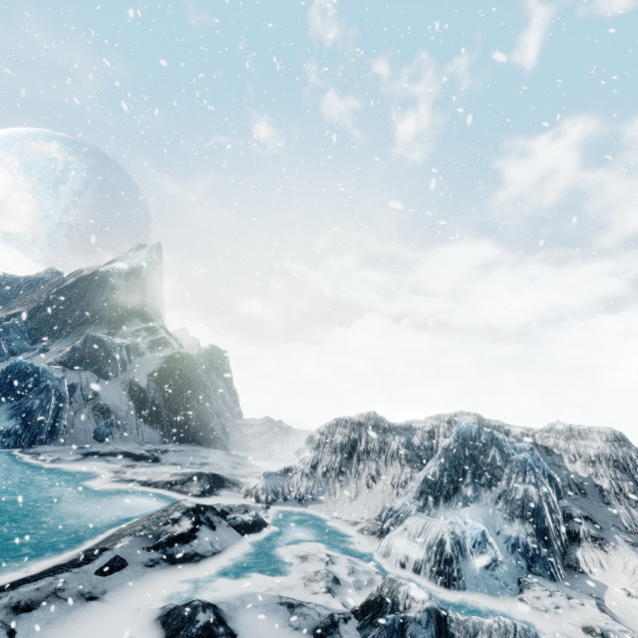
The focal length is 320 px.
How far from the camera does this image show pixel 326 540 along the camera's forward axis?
12.2 metres

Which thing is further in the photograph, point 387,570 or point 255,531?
point 255,531

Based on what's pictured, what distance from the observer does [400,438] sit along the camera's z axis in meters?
20.0

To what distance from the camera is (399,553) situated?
10492mm

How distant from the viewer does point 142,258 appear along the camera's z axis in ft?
199

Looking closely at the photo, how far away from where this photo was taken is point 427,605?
593 cm

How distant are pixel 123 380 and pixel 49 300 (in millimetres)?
22684

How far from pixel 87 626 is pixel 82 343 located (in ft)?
111

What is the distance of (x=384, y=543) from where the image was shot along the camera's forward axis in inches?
441

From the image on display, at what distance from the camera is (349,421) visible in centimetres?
2097

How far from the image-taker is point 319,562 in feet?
30.7

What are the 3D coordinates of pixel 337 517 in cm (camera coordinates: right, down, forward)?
(84, 905, 1452)

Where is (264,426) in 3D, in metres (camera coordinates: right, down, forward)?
(-11.70, 23.07, 68.69)

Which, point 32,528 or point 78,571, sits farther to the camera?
point 32,528

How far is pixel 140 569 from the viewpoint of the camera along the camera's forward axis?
7.80m

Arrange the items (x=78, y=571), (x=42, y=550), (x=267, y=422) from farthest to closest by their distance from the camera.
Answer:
(x=267, y=422) > (x=42, y=550) > (x=78, y=571)

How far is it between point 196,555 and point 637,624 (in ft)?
39.5

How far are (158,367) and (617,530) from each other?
129ft

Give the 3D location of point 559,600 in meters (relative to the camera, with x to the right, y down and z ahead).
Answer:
(6.68, 7.81, 8.85)

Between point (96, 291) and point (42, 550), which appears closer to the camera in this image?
point (42, 550)

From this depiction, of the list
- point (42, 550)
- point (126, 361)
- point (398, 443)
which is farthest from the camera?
point (126, 361)

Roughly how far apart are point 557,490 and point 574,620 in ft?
23.4

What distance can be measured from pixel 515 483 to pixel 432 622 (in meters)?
10.6
